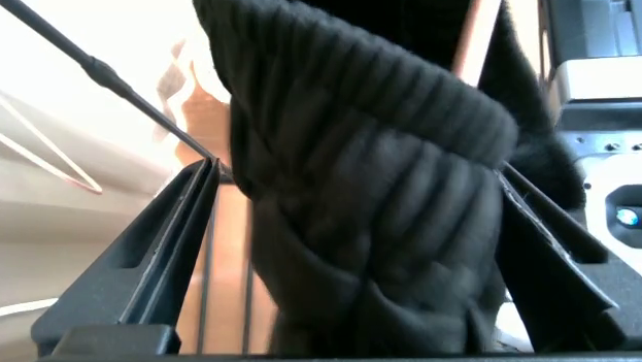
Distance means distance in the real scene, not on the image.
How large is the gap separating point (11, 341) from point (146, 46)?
2.745 ft

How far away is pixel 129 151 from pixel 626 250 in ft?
3.498

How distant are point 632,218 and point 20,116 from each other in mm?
957

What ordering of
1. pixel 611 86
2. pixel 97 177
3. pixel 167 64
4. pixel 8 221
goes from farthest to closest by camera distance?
pixel 167 64 > pixel 97 177 > pixel 8 221 > pixel 611 86

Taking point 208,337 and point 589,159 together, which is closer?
point 589,159

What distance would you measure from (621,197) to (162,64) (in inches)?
48.88

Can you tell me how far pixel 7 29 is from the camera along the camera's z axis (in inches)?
23.06

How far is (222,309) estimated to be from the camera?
3.970 feet

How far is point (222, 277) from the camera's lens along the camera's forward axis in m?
1.230

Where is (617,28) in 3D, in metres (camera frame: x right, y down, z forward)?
(0.356, -0.184, 0.406)

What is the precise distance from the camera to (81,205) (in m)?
0.776

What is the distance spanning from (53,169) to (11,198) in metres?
0.103

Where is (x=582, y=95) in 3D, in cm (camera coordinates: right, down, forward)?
(30.8, -10.1, 39.6)

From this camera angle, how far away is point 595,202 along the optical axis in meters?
0.382

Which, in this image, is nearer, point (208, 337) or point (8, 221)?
point (8, 221)

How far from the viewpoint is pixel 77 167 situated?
75.9 cm

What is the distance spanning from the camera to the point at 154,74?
1.091 metres

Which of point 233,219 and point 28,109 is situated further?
point 233,219

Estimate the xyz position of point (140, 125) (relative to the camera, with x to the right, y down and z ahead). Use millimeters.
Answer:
(-542, -167, 994)

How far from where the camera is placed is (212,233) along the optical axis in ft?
4.087

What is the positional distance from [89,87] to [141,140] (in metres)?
0.253

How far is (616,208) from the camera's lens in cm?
39.2

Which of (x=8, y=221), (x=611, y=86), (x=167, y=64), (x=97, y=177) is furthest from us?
(x=167, y=64)
